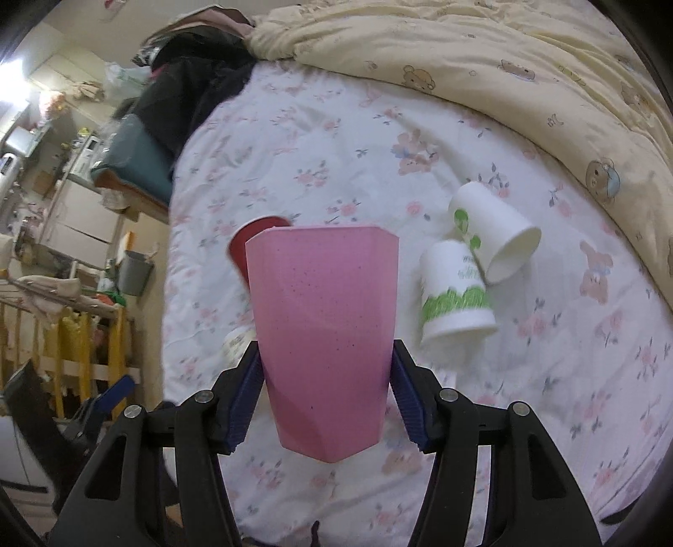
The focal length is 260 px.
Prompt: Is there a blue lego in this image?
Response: No

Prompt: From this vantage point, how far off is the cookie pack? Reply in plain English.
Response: I don't see the cookie pack anywhere in the frame.

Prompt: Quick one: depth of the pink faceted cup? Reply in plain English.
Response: It's about 90 mm away.

